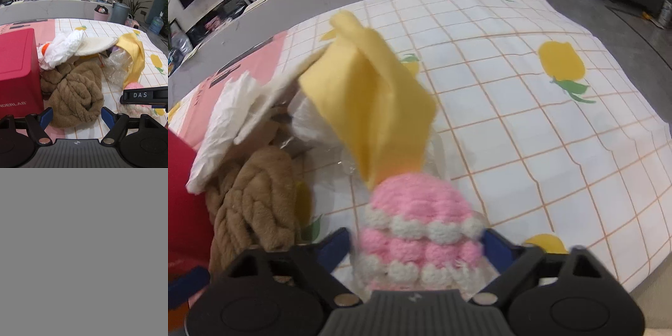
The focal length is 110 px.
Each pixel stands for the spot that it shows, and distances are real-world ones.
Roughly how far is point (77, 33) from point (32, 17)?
1.532 meters

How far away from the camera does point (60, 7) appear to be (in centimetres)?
124.9

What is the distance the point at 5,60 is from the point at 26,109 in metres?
0.091

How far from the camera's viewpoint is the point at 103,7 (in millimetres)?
1131

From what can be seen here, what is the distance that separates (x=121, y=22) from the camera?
4.616ft

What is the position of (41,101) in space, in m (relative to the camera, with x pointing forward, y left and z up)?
(0.178, 0.074, -0.029)

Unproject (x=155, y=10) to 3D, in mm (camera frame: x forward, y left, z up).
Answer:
(1644, -1646, 1623)

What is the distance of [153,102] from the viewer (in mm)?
131

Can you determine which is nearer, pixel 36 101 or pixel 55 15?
pixel 36 101

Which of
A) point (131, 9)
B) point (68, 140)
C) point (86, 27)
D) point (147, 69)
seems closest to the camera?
point (68, 140)

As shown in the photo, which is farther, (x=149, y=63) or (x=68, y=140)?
(x=149, y=63)

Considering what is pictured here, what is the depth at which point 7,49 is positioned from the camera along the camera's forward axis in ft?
0.392

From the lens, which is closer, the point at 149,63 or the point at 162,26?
the point at 149,63

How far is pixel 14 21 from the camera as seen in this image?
3.906 feet

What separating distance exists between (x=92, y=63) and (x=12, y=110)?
17.5 cm

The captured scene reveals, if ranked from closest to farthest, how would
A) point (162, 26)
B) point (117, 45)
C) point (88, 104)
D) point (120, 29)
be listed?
point (88, 104)
point (117, 45)
point (120, 29)
point (162, 26)

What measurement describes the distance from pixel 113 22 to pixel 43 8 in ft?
3.466

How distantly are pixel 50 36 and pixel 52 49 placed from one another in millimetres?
191

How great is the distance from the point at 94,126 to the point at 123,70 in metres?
0.130

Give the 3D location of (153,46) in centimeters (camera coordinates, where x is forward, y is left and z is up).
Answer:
(47.0, -36.9, 19.4)

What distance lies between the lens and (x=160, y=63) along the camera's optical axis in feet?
1.245

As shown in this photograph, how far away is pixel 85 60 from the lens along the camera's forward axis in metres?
0.231

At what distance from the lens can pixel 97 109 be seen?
18.4cm
